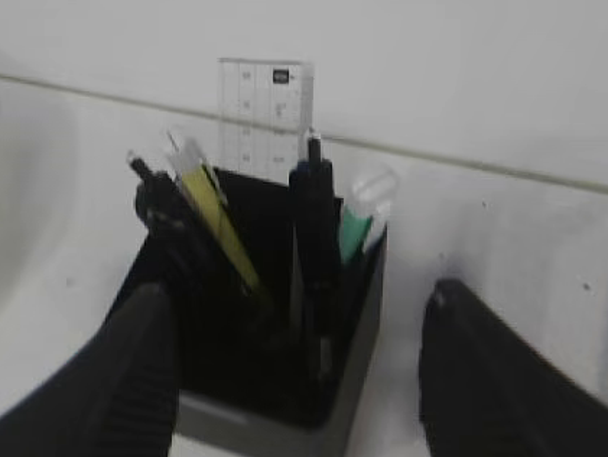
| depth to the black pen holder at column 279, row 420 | 0.20 metres |
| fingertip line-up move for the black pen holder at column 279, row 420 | 0.00 metres to the left and 0.08 metres down |
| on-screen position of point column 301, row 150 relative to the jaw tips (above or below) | above |
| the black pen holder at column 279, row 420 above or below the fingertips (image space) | below |
